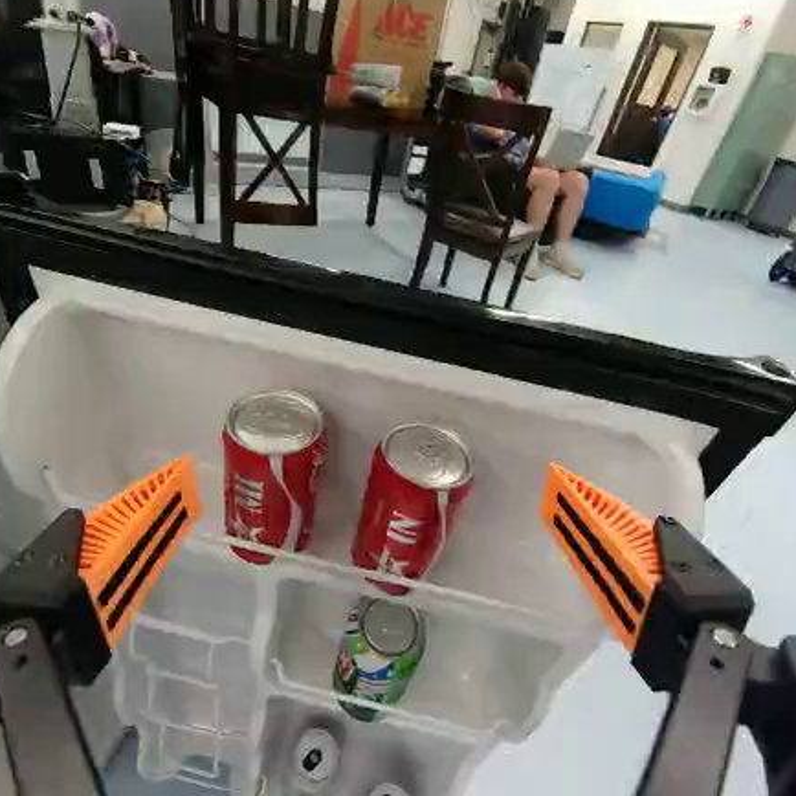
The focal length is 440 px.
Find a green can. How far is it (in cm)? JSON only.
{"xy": [380, 655], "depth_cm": 32.2}
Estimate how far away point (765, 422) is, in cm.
23.1
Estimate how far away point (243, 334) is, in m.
0.25
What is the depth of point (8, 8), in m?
1.66
